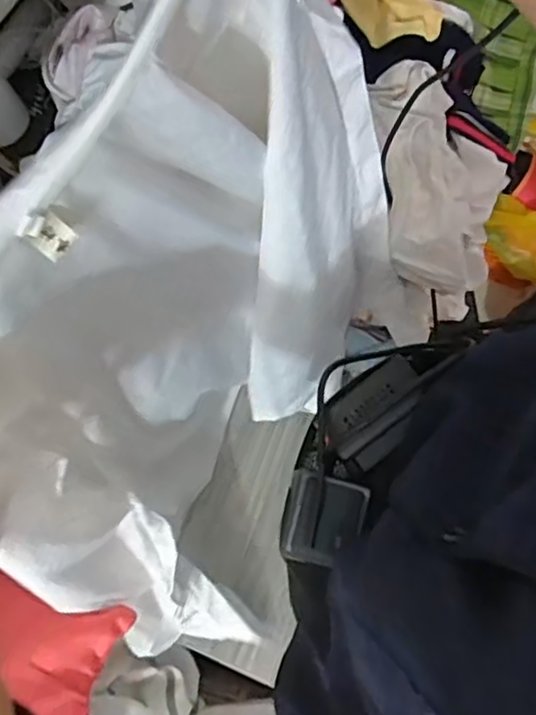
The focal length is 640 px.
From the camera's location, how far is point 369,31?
710mm

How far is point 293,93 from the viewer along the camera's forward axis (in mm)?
394

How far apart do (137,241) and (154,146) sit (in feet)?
0.219

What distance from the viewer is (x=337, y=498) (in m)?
0.433

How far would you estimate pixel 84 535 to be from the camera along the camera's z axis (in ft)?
1.573

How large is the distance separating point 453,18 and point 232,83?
400 millimetres

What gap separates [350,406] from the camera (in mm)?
458

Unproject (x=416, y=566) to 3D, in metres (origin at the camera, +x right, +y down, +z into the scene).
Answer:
(0.072, 0.095, 0.331)

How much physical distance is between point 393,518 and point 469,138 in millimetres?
522

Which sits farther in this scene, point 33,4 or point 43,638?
point 33,4

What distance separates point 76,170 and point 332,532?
10.61 inches

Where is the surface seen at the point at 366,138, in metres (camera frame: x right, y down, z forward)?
(0.086, -0.192, 0.523)

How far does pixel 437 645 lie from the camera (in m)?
0.279

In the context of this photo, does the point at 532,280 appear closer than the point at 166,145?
No

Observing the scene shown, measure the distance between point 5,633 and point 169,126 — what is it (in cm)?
39.4

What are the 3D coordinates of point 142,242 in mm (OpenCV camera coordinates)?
(-78, -75, 397)

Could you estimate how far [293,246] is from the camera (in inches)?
19.89

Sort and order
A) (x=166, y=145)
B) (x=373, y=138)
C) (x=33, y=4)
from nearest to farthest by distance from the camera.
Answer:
(x=166, y=145)
(x=373, y=138)
(x=33, y=4)

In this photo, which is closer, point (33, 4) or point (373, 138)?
point (373, 138)

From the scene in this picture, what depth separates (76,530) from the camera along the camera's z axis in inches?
18.48

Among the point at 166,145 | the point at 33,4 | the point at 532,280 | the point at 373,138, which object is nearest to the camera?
the point at 166,145

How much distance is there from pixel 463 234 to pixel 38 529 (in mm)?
483

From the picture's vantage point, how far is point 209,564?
809mm
